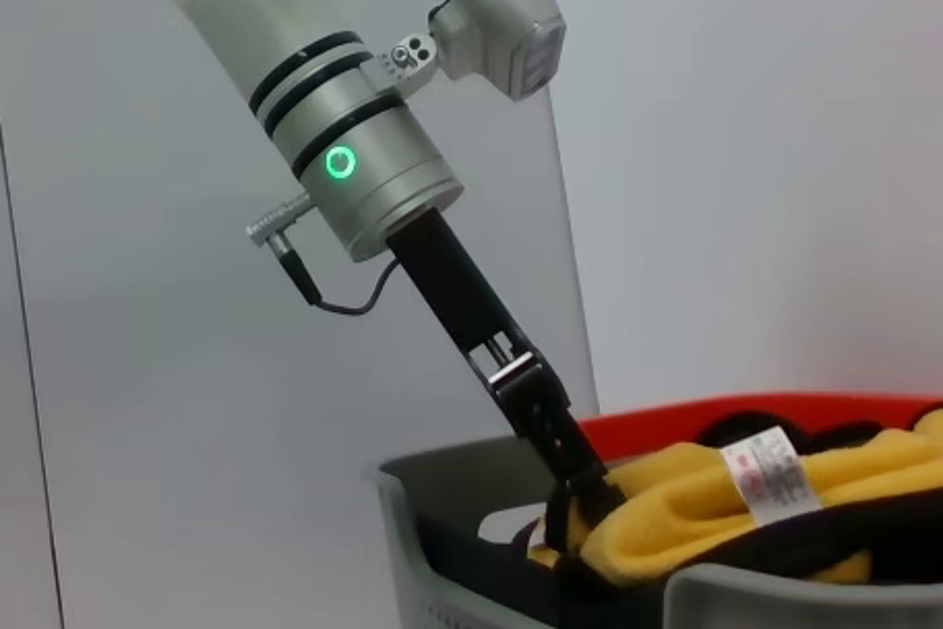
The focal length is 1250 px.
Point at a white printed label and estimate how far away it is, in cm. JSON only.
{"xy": [768, 474], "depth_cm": 45.4}
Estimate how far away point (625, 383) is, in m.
0.874
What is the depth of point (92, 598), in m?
0.774
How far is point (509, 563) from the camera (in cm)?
50.0
